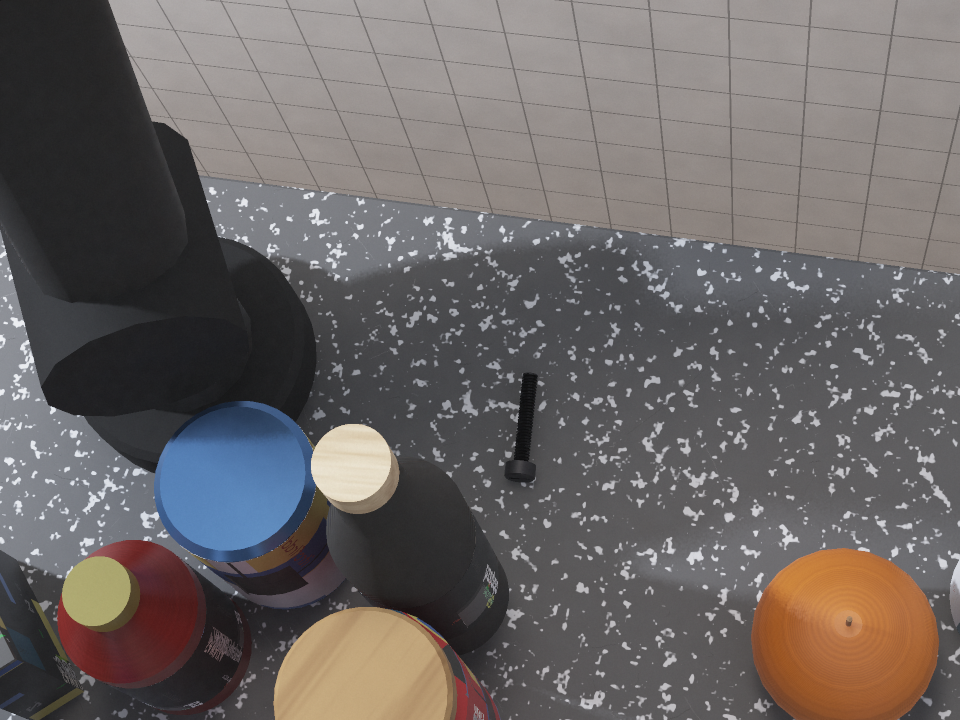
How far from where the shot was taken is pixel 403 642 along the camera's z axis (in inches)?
28.63

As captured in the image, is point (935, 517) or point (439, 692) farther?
point (935, 517)

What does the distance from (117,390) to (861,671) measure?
347 millimetres

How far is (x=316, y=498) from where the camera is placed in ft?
2.618

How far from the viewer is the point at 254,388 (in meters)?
0.891

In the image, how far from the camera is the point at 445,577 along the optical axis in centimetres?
74.2

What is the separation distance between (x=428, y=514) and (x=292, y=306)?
0.219 meters

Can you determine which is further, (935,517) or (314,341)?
(314,341)

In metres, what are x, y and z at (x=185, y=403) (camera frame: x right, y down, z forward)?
(-0.144, 0.021, 0.882)

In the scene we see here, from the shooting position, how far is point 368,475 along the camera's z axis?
25.99 inches

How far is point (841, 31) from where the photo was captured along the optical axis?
96.8 centimetres

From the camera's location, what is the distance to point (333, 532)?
0.734m

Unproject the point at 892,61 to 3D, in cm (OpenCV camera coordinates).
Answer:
(22.5, -16.3, 98.7)

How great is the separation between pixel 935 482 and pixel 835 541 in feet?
0.184

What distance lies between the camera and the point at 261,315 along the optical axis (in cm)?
90.3

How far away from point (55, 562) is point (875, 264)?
43.9 centimetres

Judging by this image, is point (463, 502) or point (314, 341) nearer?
point (463, 502)
